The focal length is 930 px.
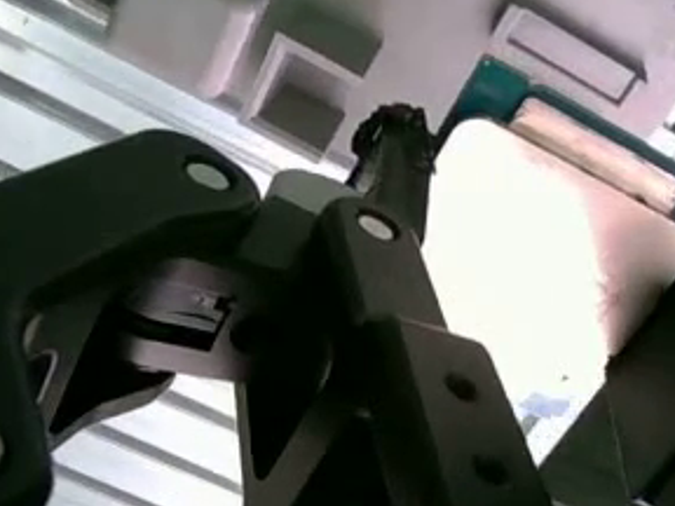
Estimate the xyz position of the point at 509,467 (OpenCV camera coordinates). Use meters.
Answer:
(0.015, 0.019, 0.080)

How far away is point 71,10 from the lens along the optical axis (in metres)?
0.38

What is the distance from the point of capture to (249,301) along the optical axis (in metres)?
0.11

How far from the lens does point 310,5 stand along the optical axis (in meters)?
0.35

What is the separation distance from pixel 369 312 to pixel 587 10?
265 mm

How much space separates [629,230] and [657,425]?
0.03 metres

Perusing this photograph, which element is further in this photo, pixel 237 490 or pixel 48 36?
pixel 237 490

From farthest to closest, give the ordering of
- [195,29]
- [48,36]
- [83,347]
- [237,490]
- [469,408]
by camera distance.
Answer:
1. [237,490]
2. [48,36]
3. [195,29]
4. [83,347]
5. [469,408]

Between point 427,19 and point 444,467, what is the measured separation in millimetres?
290

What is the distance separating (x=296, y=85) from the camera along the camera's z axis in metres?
0.37

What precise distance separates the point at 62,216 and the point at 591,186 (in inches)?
3.03

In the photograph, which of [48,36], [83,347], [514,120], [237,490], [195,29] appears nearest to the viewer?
[83,347]

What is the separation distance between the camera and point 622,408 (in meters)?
0.15

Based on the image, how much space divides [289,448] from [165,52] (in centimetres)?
14.2

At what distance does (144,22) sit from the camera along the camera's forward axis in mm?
219

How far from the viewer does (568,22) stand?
1.091 ft

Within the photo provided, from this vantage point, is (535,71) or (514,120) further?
(535,71)

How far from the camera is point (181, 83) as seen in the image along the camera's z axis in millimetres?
226

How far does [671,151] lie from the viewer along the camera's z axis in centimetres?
35.8

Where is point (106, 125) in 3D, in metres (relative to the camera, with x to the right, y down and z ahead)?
(-0.094, -0.052, 0.404)

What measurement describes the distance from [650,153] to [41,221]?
8.9 cm

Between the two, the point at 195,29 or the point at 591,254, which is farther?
the point at 195,29

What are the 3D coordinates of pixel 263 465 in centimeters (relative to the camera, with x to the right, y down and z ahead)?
(-0.8, 2.5, 10.9)
